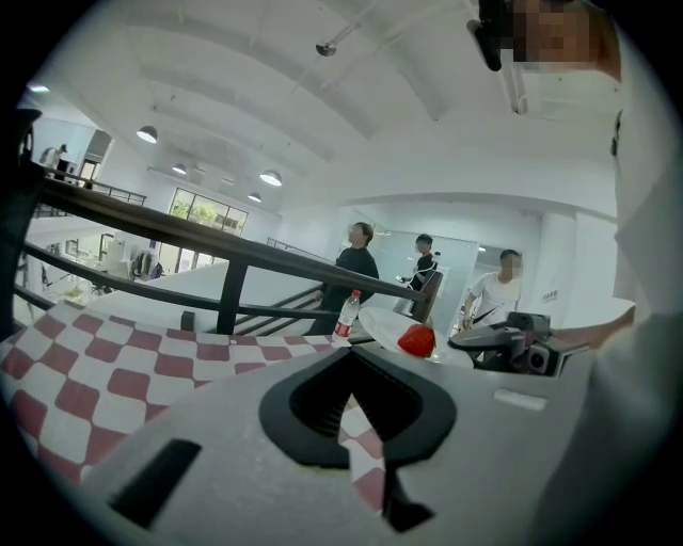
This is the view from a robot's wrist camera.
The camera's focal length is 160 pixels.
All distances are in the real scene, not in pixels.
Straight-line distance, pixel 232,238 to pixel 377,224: 4.45 metres.
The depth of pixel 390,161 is 2.36 metres.
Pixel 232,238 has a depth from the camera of 0.44 metres.
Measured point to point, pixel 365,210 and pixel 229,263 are 4.09 metres apart.
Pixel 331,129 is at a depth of 2.83 metres.
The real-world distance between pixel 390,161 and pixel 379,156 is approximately 0.37 metres.
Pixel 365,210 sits 4.11 metres from the camera.
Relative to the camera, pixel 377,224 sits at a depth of 4.50 metres.
